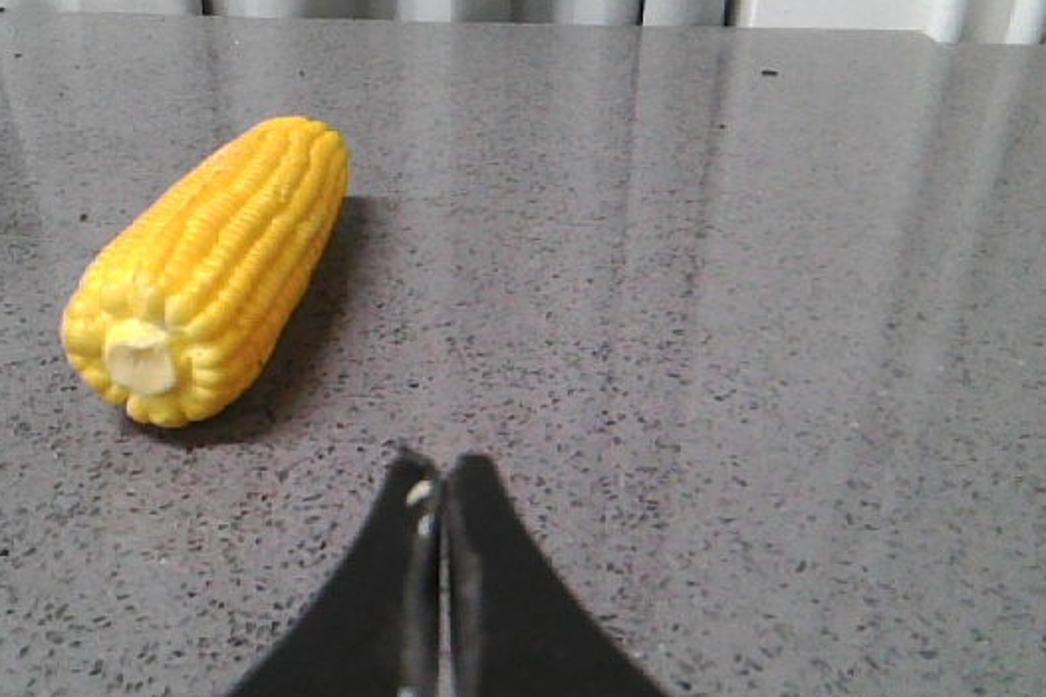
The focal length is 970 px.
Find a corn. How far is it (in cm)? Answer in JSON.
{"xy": [177, 314], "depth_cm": 23.1}
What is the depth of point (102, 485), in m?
0.236
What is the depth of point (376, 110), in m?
0.489
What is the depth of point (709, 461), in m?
0.246
